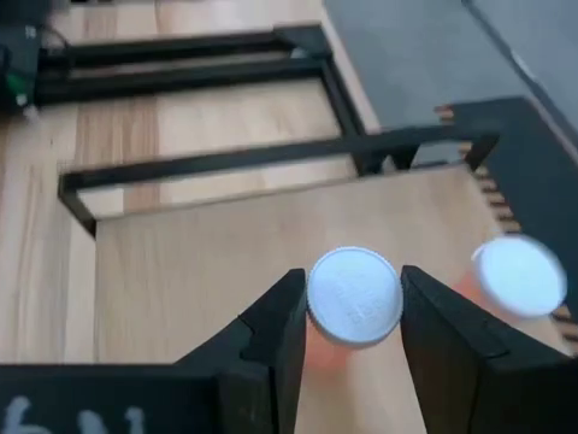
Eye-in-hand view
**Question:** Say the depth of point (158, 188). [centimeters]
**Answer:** 37.5 centimeters.

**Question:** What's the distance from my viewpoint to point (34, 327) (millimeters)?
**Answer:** 304 millimeters.

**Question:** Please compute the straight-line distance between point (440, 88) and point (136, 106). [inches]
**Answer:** 68.2 inches.

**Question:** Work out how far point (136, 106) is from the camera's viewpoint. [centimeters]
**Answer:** 42.9 centimeters.

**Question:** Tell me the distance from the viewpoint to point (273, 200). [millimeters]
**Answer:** 197 millimeters.

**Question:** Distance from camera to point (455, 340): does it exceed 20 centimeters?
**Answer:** No.

